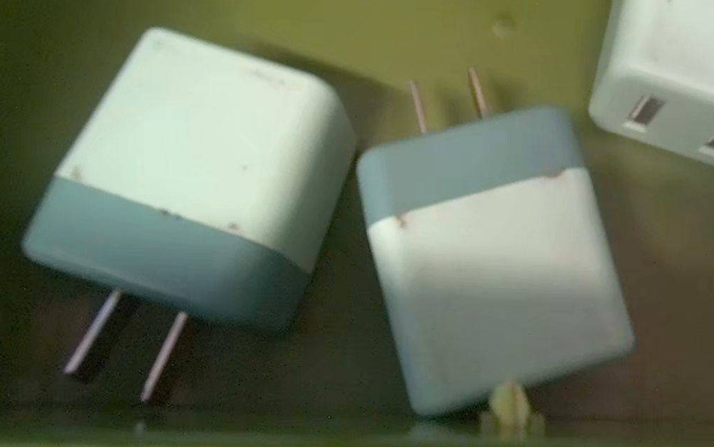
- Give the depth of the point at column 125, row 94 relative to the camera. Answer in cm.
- About 9.9 centimetres.
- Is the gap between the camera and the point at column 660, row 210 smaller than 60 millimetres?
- No
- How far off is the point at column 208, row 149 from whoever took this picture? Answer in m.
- Roughly 0.093 metres.
